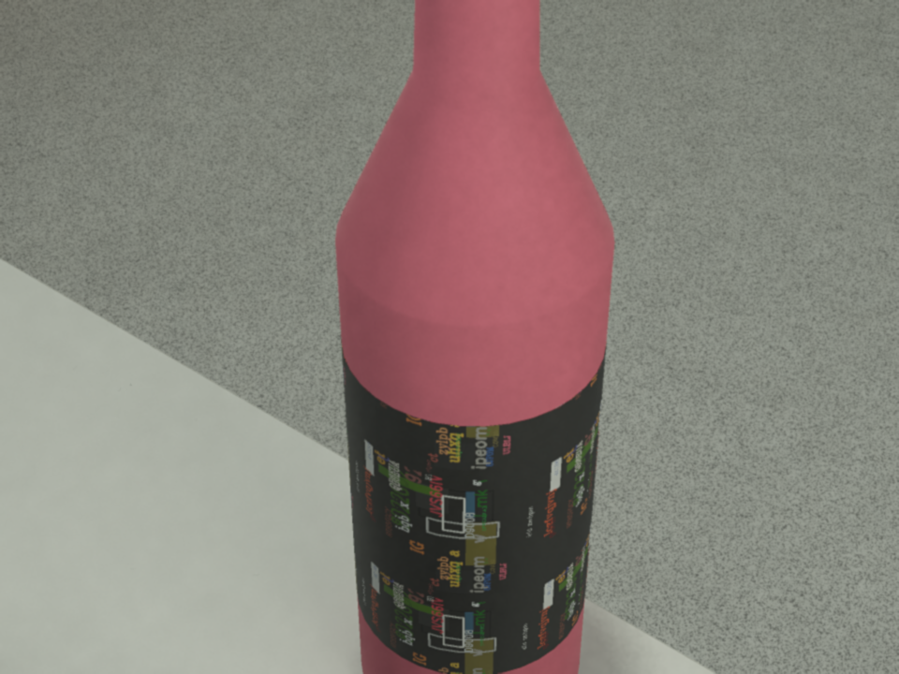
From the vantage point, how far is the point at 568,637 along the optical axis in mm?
519

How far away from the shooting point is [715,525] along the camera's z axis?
61.30 inches

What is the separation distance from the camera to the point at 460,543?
0.464m

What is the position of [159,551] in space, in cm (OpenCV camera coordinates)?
(-10.8, 8.0, 59.6)

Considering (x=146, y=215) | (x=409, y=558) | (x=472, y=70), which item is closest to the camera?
(x=472, y=70)

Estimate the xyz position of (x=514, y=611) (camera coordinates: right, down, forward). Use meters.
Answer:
(0.020, 0.084, 0.487)

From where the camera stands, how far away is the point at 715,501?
1.581 meters

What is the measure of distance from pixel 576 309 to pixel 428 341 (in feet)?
0.130

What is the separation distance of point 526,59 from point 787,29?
1958 millimetres

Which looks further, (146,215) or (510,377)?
(146,215)

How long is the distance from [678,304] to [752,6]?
0.689m

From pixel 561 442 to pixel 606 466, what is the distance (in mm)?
1180

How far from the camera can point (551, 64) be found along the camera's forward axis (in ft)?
7.184

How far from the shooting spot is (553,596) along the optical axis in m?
0.494

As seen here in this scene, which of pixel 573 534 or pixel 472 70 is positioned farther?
pixel 573 534

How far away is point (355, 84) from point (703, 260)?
567mm

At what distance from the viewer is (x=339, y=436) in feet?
5.413

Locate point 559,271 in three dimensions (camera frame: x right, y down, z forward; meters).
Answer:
(0.028, -0.017, 0.411)

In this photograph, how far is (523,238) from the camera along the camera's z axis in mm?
404

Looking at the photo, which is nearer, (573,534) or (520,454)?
(520,454)

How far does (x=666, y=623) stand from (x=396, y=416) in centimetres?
107.7

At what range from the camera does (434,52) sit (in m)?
0.386

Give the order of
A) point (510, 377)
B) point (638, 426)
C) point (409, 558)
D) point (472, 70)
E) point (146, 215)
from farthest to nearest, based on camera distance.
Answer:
point (146, 215)
point (638, 426)
point (409, 558)
point (510, 377)
point (472, 70)
